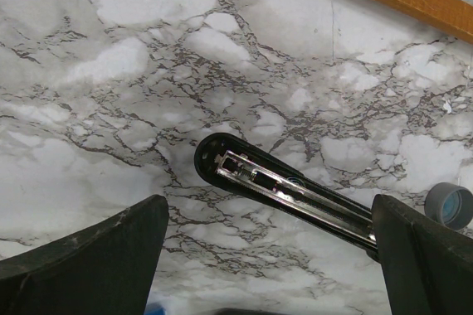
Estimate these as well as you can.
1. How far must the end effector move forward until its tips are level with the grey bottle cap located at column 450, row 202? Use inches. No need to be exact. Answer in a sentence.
Depth-wise, along the approach, the grey bottle cap located at column 450, row 202 lies in front of the fingers by 2 in.
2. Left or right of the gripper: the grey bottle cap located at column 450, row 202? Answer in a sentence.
The grey bottle cap located at column 450, row 202 is positioned to the gripper's right.
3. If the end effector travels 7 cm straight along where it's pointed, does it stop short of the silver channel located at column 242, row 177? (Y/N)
N.
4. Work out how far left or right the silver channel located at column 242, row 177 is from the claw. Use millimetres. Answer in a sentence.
Relative to the jaws, the side-to-side position of the silver channel located at column 242, row 177 is 17 mm left.
